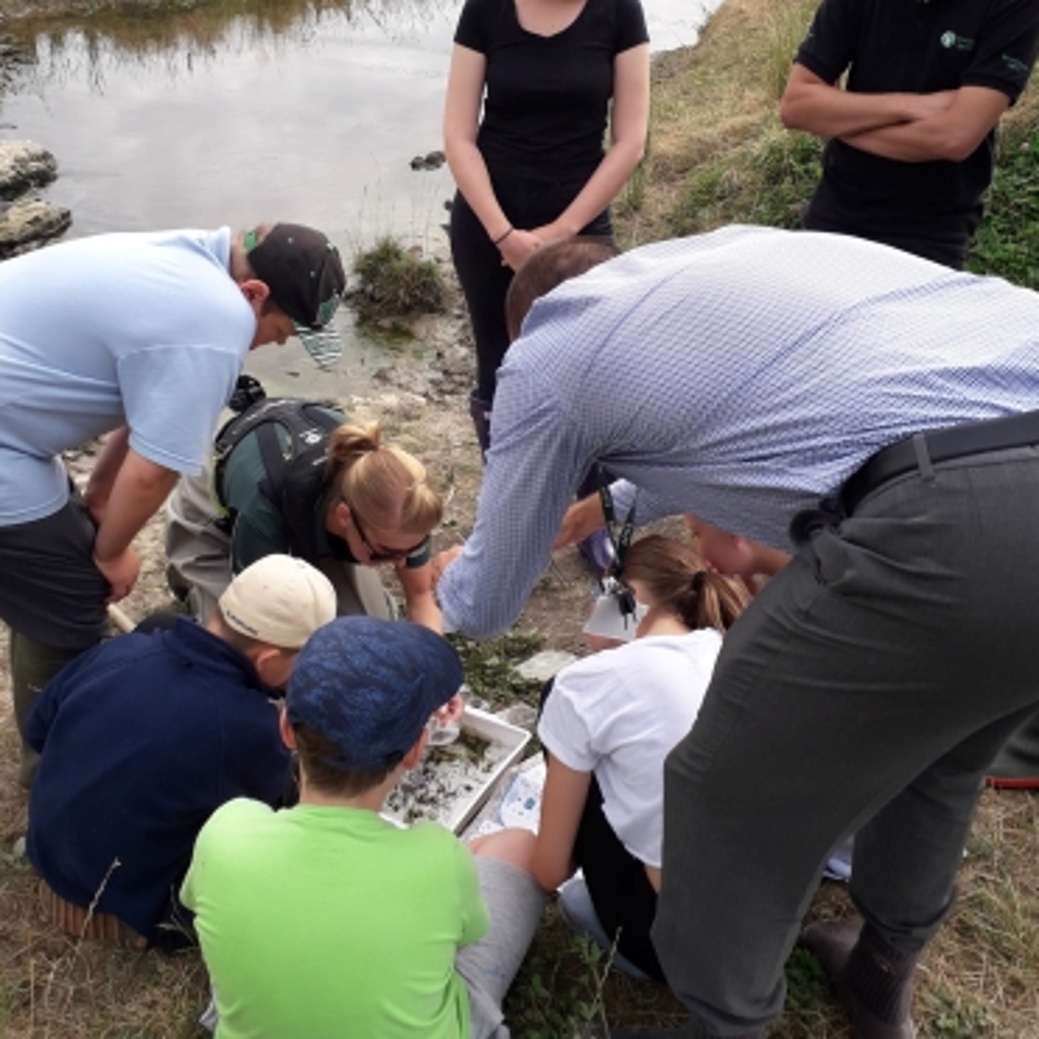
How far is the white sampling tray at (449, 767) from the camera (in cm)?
281.2
